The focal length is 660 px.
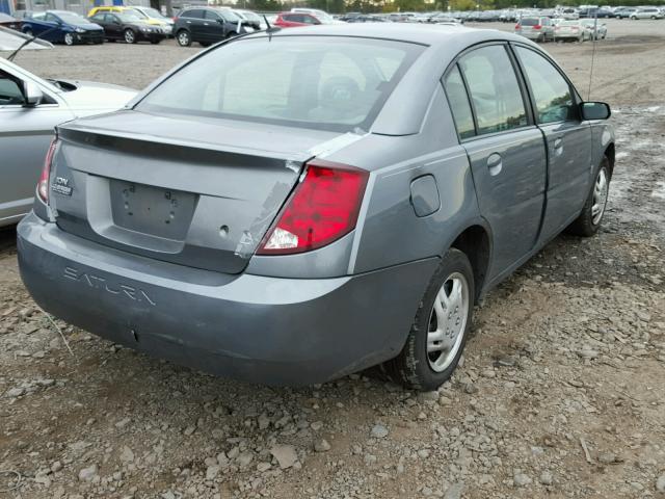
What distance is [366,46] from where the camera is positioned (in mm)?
3096

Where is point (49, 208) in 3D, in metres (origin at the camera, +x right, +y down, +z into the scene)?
(-1.21, -0.18, 2.82)

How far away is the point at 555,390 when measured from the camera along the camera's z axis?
3.08 m

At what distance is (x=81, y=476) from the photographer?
2467 millimetres

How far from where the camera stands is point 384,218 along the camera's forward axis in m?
2.35

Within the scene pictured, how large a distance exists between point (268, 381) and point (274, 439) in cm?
49

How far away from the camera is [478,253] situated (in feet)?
10.5

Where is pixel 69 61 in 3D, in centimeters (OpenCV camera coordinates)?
(-854, -608, 2141)

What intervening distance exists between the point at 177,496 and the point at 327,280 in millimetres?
969

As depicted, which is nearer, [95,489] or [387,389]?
[95,489]

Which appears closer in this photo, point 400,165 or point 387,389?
point 400,165

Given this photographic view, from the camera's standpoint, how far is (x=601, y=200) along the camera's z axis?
514 cm

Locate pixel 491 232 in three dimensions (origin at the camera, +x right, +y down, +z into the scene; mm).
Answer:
(758, -81, 3137)

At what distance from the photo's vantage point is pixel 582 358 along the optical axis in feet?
11.1

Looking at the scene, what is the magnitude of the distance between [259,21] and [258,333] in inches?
1270

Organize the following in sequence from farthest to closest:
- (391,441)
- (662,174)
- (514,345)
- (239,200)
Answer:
(662,174) > (514,345) > (391,441) > (239,200)

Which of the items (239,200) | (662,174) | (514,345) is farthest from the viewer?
(662,174)

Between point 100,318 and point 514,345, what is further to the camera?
point 514,345

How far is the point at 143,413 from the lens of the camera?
2.84m

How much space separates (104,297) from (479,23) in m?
83.2

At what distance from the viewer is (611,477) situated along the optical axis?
8.20ft

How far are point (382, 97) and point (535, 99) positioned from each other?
141 cm

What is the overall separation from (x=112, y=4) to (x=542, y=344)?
199ft
